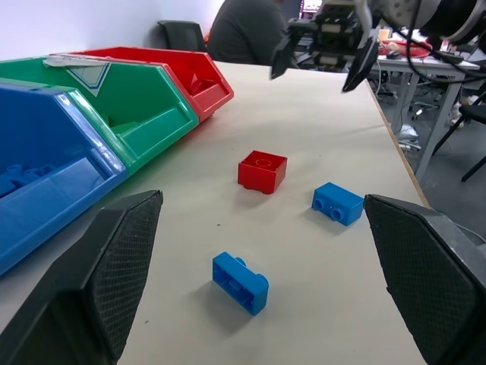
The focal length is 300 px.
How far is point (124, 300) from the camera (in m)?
0.070
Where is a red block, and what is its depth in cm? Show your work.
Location: (262, 170)
Endpoints: (239, 167), (283, 177)
Apparent size = sqrt((283 - 239)^2 + (177 - 167)^2) = 45 px
True size ≈ 3.8 cm
Depth = focal length * true size / apparent size = 300 * 3.8 / 45 = 25.3 cm
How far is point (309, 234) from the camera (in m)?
0.204
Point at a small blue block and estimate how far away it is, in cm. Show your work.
Location: (338, 203)
Endpoints: (314, 192), (360, 215)
Apparent size = sqrt((360 - 314)^2 + (215 - 192)^2) = 51 px
True size ≈ 3.7 cm
Depth = focal length * true size / apparent size = 300 * 3.7 / 51 = 21.8 cm
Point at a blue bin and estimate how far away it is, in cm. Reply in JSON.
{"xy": [53, 172], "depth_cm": 16.8}
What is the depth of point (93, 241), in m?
0.065
